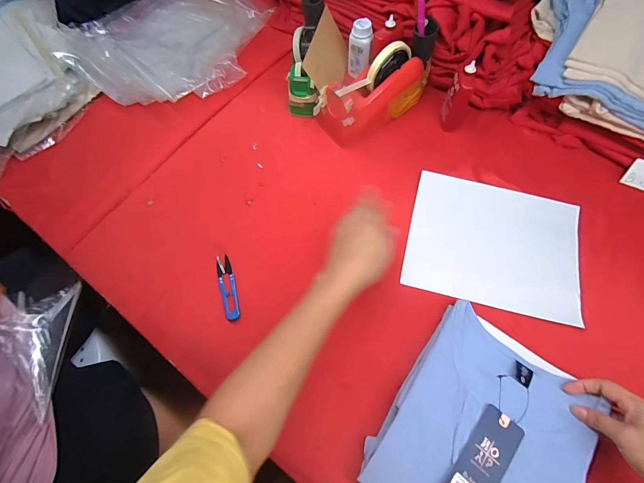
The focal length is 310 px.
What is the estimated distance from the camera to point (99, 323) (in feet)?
2.099

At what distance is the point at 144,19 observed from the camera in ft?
2.344

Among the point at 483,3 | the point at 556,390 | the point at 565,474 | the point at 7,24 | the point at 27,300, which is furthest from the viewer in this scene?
the point at 7,24

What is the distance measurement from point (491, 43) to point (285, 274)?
0.496 metres

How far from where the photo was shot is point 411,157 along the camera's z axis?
0.550m

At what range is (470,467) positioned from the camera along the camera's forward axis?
340 millimetres

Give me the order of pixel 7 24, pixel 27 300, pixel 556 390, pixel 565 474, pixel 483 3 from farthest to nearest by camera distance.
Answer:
pixel 7 24
pixel 27 300
pixel 483 3
pixel 556 390
pixel 565 474

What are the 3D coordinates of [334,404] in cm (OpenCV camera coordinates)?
(1.6, 21.5, 40.8)

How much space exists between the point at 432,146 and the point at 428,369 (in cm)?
38.0

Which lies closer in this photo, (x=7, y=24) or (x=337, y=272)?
(x=337, y=272)

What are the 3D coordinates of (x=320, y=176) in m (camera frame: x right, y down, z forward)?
(-0.002, -0.113, 0.535)

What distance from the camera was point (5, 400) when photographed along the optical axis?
16.73 inches

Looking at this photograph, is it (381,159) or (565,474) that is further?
(381,159)

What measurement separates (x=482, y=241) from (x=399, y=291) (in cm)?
16.3

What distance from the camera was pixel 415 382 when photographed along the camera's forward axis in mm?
386

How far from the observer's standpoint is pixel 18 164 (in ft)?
1.825

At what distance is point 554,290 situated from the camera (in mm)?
455

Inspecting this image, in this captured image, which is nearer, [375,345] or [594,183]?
[375,345]

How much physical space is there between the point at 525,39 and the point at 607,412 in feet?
1.771

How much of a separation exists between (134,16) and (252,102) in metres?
0.398

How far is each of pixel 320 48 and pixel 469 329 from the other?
52.5cm

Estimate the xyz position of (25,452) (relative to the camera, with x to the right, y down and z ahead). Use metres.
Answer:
(-0.425, 0.302, 0.441)

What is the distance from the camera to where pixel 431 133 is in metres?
0.567
